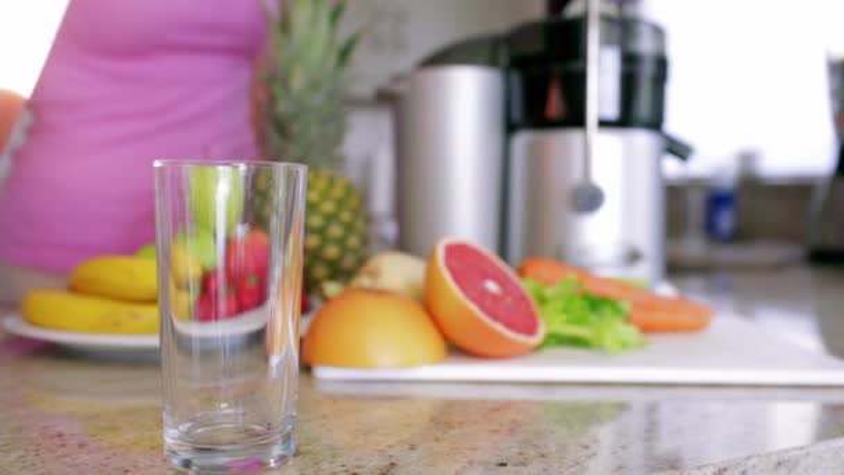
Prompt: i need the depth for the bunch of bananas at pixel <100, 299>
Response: 89.6 cm

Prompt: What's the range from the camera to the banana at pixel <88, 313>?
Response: 88.1 cm

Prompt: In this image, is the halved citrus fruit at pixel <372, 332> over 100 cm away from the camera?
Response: no

